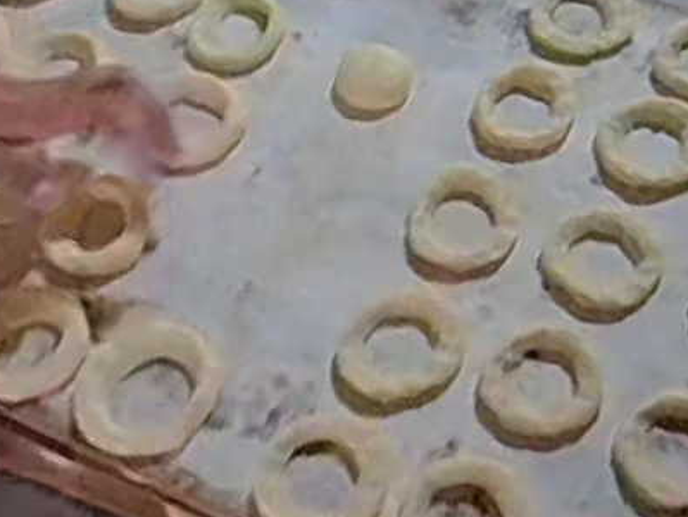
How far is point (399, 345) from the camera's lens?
0.604 meters

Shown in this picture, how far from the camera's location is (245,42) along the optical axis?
720 mm

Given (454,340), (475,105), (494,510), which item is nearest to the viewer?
(494,510)

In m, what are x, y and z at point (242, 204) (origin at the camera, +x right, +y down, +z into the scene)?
(-0.059, -0.032, 0.664)

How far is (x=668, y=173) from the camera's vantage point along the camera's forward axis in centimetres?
63.7

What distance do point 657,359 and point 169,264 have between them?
0.901 ft

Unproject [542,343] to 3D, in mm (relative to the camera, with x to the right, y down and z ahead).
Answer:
(106, 45, 589)

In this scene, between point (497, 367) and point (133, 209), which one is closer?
point (497, 367)

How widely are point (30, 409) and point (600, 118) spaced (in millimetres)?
360

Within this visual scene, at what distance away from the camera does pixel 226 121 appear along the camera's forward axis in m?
0.690

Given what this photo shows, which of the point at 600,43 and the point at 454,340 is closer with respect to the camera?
the point at 454,340

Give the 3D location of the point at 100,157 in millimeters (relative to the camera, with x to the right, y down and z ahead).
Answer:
(-139, -59, 664)

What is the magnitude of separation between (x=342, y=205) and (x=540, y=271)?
0.123 m

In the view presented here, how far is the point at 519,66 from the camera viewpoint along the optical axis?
0.676 meters

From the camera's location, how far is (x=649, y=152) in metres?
0.645

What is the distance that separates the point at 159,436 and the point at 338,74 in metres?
0.247

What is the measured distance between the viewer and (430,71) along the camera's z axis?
0.686m

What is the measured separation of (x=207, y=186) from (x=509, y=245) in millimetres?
184

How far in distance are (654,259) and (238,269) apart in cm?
23.3

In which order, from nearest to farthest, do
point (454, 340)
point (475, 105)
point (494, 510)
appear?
1. point (494, 510)
2. point (454, 340)
3. point (475, 105)

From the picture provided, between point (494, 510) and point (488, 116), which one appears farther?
point (488, 116)

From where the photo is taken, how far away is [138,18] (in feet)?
2.434

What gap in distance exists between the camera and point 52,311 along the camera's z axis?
2.080 ft
